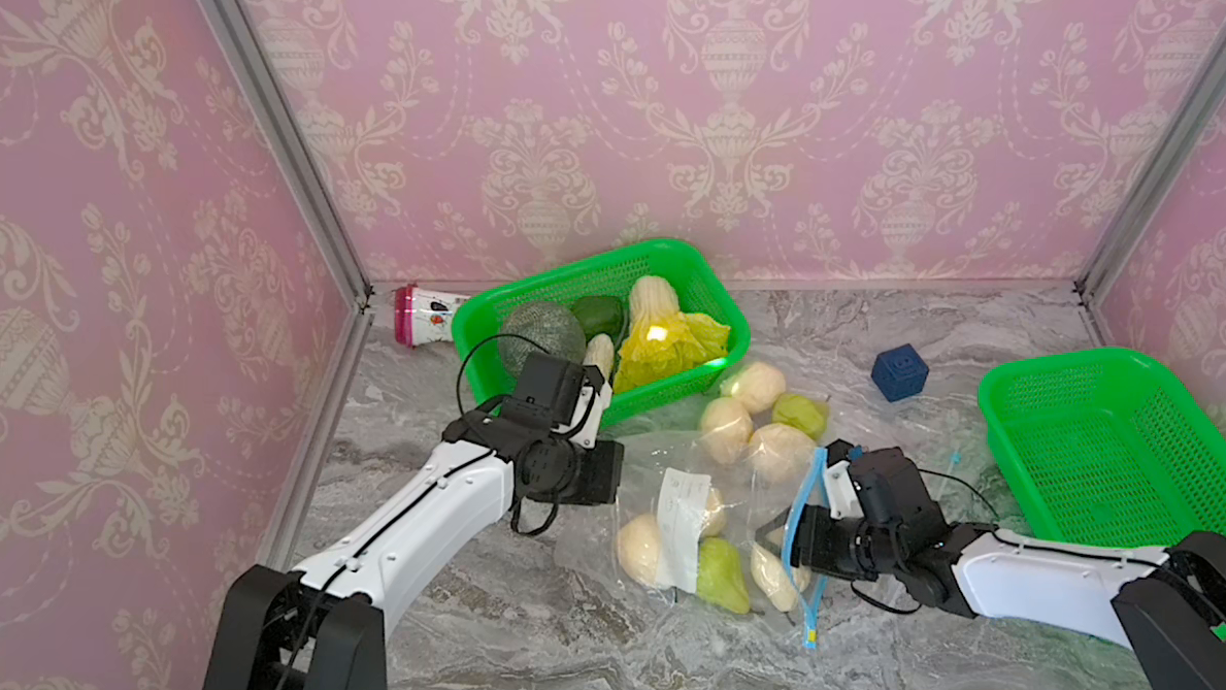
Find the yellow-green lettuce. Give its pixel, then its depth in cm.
(656, 349), 101.5 cm
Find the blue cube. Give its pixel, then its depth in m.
(900, 372), 1.057 m
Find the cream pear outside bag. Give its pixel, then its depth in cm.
(758, 385), 103.3 cm
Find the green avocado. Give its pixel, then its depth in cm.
(596, 314), 111.6 cm
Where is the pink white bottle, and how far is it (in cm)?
(421, 316), 109.4 cm
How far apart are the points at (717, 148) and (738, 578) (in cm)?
57.0
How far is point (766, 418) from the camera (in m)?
1.018
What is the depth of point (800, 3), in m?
0.900
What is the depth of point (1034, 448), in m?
1.036
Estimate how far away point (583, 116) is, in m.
1.020
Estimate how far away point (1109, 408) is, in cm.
104.7
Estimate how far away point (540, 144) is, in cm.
105.7
